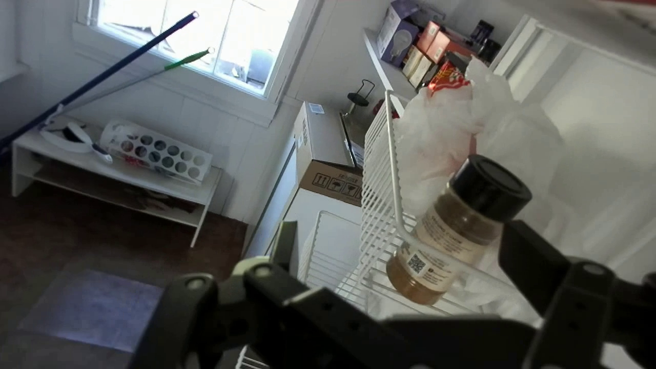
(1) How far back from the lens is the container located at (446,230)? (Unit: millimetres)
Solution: 233
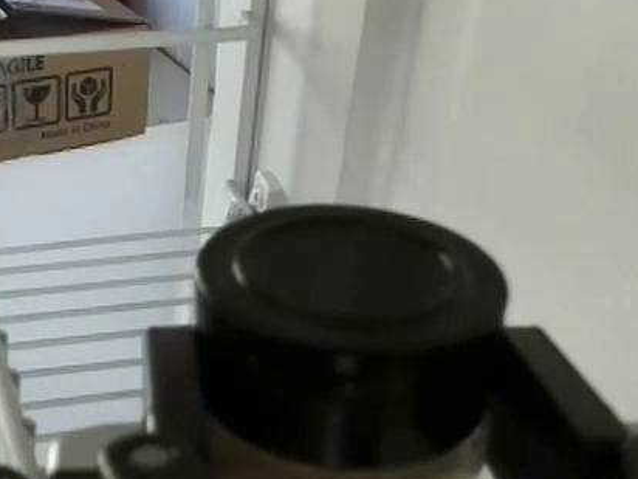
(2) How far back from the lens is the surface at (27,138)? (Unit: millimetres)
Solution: 952
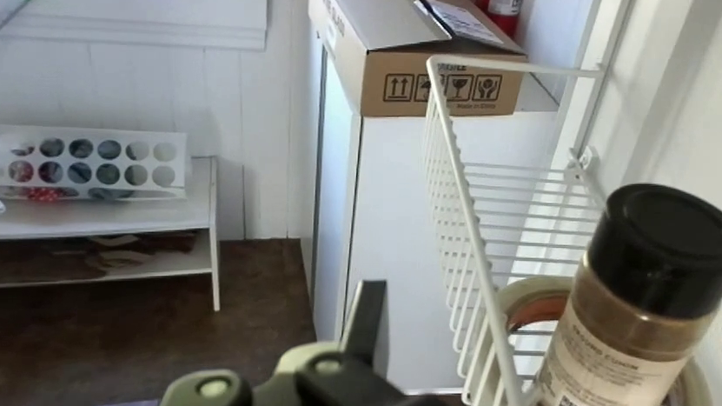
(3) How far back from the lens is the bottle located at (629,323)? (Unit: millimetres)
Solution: 192
